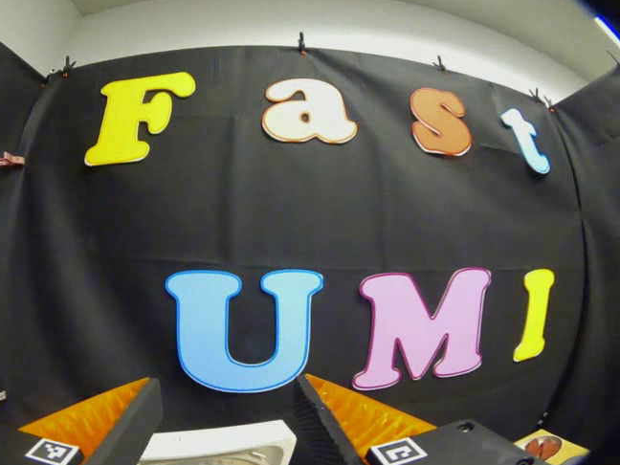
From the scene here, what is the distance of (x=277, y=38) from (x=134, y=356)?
1080 mm

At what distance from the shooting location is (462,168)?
72.3 cm

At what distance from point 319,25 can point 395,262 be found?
89.7 centimetres

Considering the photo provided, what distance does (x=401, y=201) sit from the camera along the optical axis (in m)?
0.680

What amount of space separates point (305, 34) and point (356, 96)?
13.23 inches

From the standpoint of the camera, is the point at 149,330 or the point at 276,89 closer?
the point at 149,330

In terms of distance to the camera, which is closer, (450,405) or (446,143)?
(450,405)

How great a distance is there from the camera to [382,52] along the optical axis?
2.696ft

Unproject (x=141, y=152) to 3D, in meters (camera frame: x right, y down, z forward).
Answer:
(-0.393, -0.227, 0.630)

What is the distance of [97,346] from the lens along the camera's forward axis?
0.501 meters

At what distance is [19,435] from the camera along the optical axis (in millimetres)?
39

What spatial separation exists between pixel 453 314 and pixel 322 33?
986 mm

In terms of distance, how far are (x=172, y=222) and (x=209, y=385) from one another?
40.1cm

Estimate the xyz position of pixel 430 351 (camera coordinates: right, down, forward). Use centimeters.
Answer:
(28.6, 28.7, 60.2)

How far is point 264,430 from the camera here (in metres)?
0.272

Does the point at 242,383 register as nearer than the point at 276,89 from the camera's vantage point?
Yes

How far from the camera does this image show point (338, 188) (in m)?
0.673

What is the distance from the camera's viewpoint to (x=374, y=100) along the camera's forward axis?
0.752 metres

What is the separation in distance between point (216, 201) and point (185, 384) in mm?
451

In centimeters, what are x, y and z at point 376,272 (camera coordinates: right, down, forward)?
(14.4, 9.2, 63.5)

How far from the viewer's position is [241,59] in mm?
750
